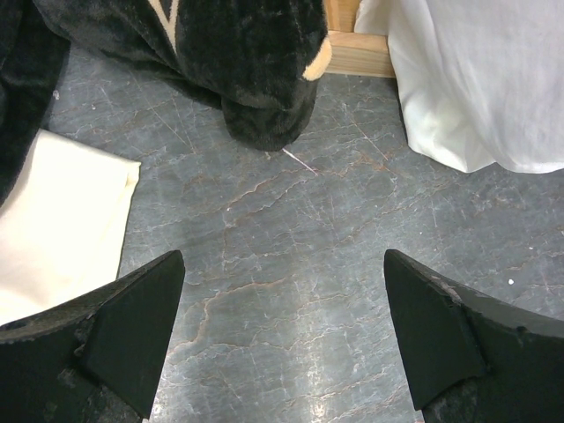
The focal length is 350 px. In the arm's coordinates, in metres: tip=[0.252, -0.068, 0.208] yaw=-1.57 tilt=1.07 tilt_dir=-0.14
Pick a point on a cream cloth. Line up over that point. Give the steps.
Cream cloth: at (65, 211)
Where the gripper would land: (234, 265)
Offset right in the image ≈ -0.151 m
Offset up in the image ≈ 0.046 m
Image right, in the arm's axes = (cos(yaw), sin(yaw)) = (cos(-1.57), sin(-1.57)) = (0.001, -1.000)
Image up, in the arm's axes = (-sin(yaw), cos(yaw)) = (1.000, 0.001)
Move = offset right × image right + offset up × image up = -0.151 × (0.001, -1.000) + 0.046 × (1.000, 0.001) = (0.046, 0.151) m
Goal = tip + move = (0.252, -0.068) + (0.046, 0.151) = (0.298, 0.083) m
Distance to move = √(0.046² + 0.151²) = 0.158 m
Already lined up (within 0.02 m)? 0.158 ≥ 0.02, so no
